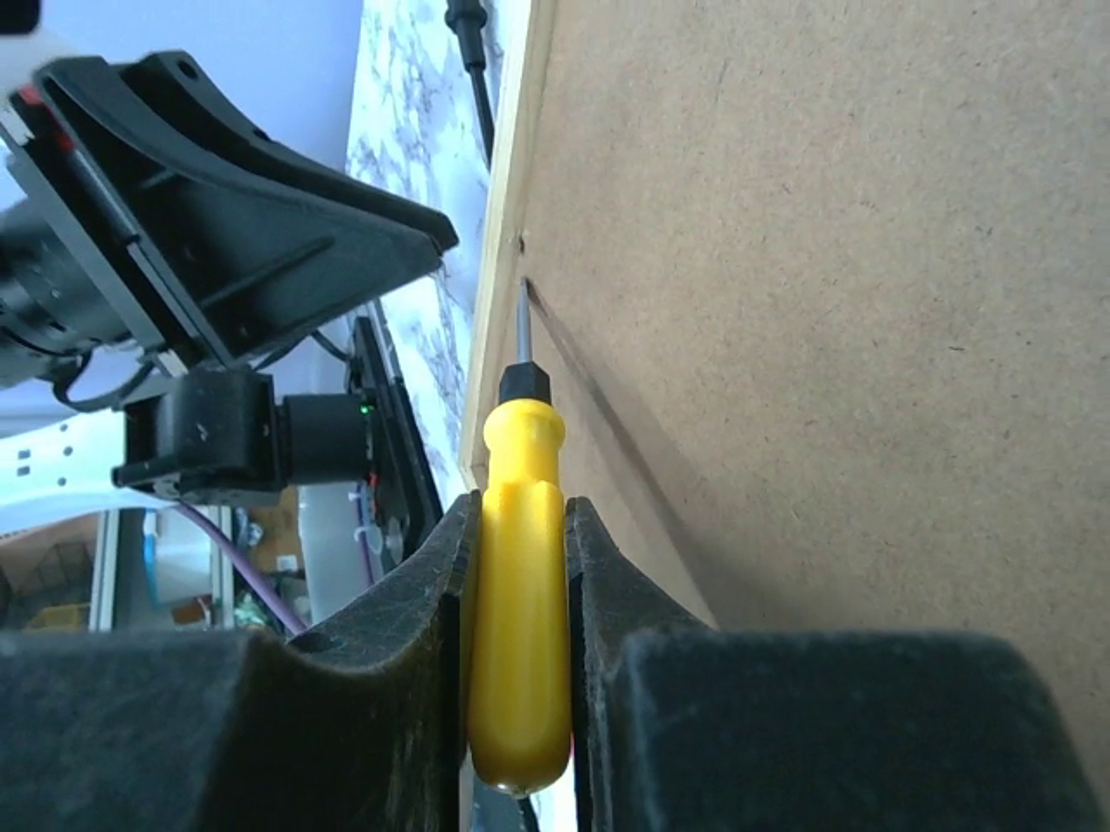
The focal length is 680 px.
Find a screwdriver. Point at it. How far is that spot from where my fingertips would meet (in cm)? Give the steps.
Where the fingertips would meet: pixel (533, 510), depth ≈ 14.9 cm
Screwdriver: pixel (517, 709), depth ≈ 9.4 cm
Forward = object depth - fingertip depth = 9.4 - 14.9 = -5.5 cm
Right of the fingertips ≈ 0.0 cm
Down from the fingertips ≈ 2.0 cm
Straight-line distance = √(forward² + right² + down²) = √((-5.5)² + 0.0² + 2.0²) = 5.9 cm
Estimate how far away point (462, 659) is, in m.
0.079
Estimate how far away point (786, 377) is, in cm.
11.0
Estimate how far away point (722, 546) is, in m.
0.131
